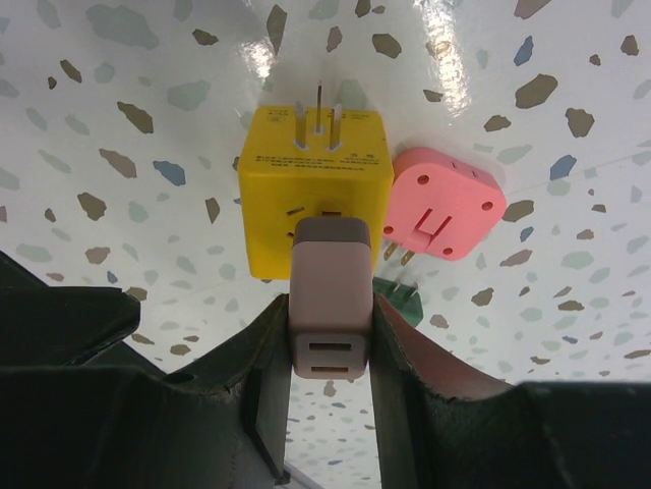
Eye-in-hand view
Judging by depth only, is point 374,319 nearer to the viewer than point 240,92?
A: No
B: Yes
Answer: B
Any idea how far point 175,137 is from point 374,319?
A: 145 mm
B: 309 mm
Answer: A
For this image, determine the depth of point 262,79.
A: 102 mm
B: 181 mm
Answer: B
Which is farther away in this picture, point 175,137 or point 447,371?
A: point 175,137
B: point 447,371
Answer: A
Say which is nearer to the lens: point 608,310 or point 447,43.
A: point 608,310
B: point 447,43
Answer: B
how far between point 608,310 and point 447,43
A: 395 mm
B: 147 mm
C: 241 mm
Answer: C
